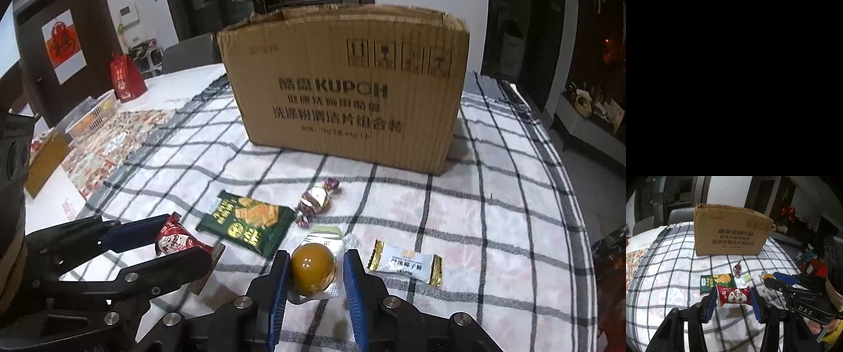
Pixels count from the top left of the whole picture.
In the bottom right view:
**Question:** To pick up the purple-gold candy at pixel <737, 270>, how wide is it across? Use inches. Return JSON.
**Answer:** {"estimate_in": 1.0}

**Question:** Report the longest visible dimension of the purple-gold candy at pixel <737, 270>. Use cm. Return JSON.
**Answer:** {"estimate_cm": 4.1}

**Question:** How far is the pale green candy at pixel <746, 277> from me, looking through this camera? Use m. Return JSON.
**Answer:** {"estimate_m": 0.220}

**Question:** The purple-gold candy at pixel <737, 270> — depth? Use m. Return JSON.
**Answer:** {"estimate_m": 0.225}

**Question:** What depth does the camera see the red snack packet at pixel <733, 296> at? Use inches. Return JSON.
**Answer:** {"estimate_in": 4.2}

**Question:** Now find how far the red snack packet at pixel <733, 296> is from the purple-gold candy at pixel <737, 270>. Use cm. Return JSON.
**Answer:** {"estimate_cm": 12.4}

